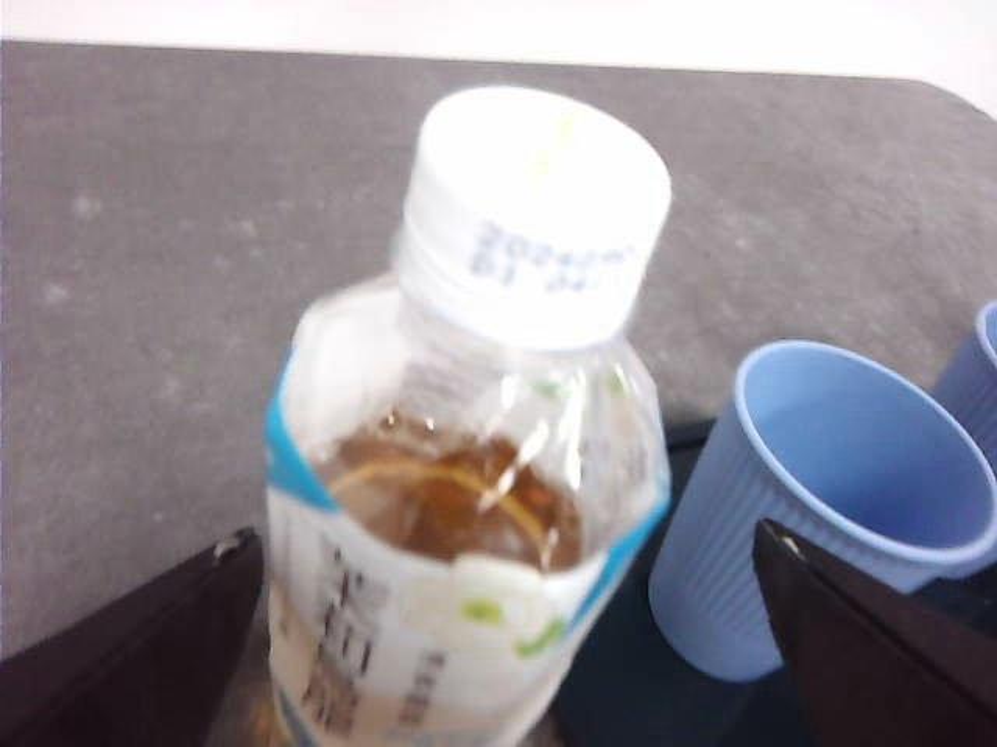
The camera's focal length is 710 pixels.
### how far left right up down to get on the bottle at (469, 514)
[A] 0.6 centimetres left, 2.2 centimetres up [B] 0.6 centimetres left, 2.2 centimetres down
[A] 0.6 centimetres left, 2.2 centimetres up

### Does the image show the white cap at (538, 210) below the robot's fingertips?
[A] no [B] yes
[A] no

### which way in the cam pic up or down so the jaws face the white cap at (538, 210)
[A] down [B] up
[B] up

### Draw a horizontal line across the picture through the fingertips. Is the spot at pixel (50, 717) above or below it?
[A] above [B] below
[B] below

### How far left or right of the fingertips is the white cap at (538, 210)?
0.2 centimetres right

